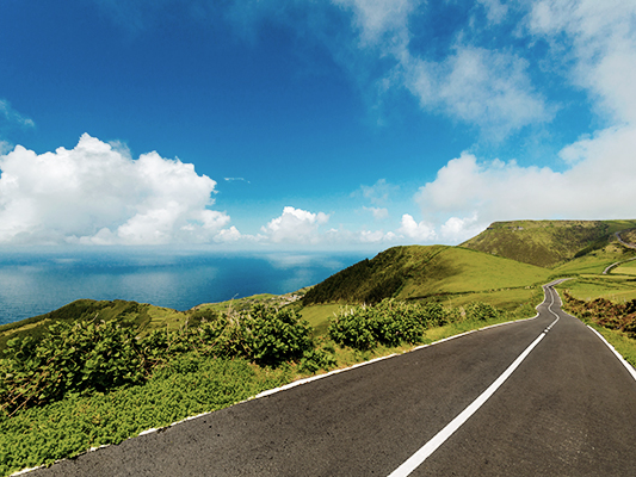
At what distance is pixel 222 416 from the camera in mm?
5329

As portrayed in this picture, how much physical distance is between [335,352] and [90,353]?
6546 millimetres

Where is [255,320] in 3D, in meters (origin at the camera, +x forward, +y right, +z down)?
(8.60, -1.93, 2.70)

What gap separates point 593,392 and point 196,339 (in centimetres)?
1191

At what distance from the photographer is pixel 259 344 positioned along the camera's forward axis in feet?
25.8

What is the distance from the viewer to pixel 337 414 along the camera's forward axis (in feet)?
18.0

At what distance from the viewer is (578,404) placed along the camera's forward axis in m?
6.44

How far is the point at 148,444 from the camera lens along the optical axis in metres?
4.49

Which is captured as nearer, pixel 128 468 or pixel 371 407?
pixel 128 468

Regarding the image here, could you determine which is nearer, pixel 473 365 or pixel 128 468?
pixel 128 468

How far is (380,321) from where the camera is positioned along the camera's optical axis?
10.5 meters

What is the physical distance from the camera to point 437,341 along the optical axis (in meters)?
11.9

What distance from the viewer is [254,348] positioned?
790 cm

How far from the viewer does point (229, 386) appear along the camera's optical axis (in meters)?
6.34

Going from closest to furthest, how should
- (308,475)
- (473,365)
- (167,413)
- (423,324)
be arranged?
1. (308,475)
2. (167,413)
3. (473,365)
4. (423,324)

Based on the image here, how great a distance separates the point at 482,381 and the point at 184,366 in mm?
8409

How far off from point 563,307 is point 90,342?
5816cm

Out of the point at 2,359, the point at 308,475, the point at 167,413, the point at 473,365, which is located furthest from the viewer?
the point at 473,365

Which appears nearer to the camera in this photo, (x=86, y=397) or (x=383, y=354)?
(x=86, y=397)

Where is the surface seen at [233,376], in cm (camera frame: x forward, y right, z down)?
(693, -213, 360)

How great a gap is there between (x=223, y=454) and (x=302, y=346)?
4405 millimetres

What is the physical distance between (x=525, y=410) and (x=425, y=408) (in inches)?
97.9

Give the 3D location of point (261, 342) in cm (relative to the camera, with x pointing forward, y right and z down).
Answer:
(783, -159, 312)
